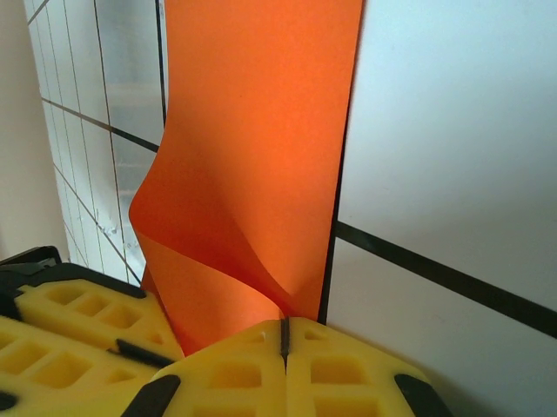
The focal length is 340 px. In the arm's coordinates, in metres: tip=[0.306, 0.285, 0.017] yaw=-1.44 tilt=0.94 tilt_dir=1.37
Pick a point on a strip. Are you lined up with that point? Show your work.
Strip: pixel (523, 310)
Going straight down, the gripper lands at: (301, 331)
Error right in the picture ≈ 0.052 m
Error up in the picture ≈ 0.026 m
Picture right, in the arm's axes = (cos(yaw), sin(yaw)) = (cos(-1.44), sin(-1.44)) = (0.130, -0.991)
Picture up, in the arm's axes = (-sin(yaw), cos(yaw)) = (0.991, 0.130)
Move = error right · picture right + error up · picture up = 0.052 · (0.130, -0.991) + 0.026 · (0.991, 0.130) = (0.033, -0.048) m
Goal = tip + move = (0.306, 0.285) + (0.033, -0.048) = (0.339, 0.237) m
Length of the move = √(0.033² + (-0.048)²) = 0.058 m
Lined up (within 0.02 m)? 0.058 ≥ 0.02, so no
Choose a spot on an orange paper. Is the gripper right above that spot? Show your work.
Orange paper: pixel (231, 213)
Going straight down, the gripper lands at: (301, 331)
Error right in the picture ≈ -0.031 m
Error up in the picture ≈ 0.029 m
Picture right, in the arm's axes = (cos(yaw), sin(yaw)) = (cos(-1.44), sin(-1.44)) = (0.130, -0.991)
Picture up, in the arm's axes = (-sin(yaw), cos(yaw)) = (0.991, 0.130)
Move = error right · picture right + error up · picture up = -0.031 · (0.130, -0.991) + 0.029 · (0.991, 0.130) = (0.025, 0.034) m
Goal = tip + move = (0.306, 0.285) + (0.025, 0.034) = (0.331, 0.319) m
Length of the move = √(0.025² + 0.034²) = 0.042 m
Lined up (within 0.02 m)? 0.042 ≥ 0.02, so no
